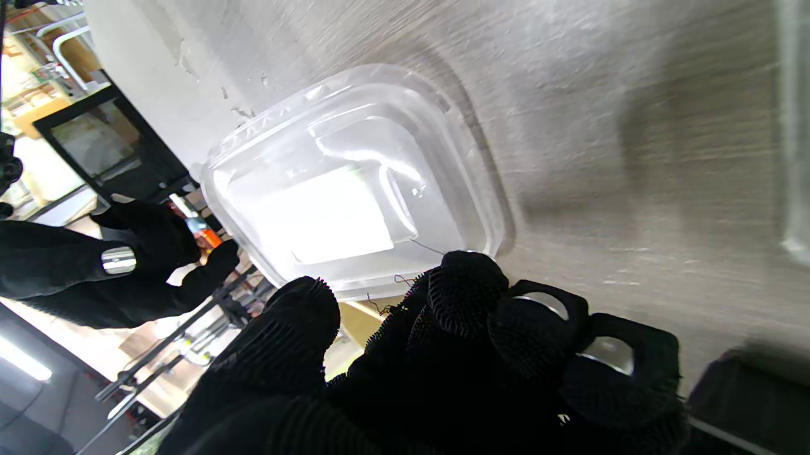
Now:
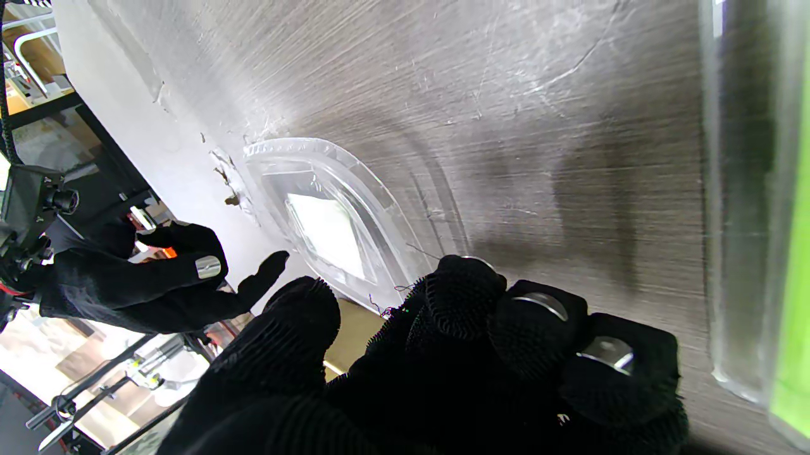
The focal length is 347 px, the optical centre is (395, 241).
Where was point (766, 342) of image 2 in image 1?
out of view
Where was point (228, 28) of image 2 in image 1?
out of view
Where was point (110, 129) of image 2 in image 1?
[143, 110]
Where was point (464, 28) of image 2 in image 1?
out of view
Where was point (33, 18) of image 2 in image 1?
[68, 19]
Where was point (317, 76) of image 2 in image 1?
out of view
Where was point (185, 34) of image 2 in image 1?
out of view
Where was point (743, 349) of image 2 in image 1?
out of view
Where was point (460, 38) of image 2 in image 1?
out of view
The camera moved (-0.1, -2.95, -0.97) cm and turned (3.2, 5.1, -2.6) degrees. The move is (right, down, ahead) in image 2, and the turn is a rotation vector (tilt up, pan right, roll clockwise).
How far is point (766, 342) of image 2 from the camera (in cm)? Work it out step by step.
Same point in image 1: out of view, so can't triangulate
Estimated depth: about 9.1 cm
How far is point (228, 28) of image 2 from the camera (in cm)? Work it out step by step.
Same point in image 1: out of view, so can't triangulate
Estimated depth: about 17.8 cm
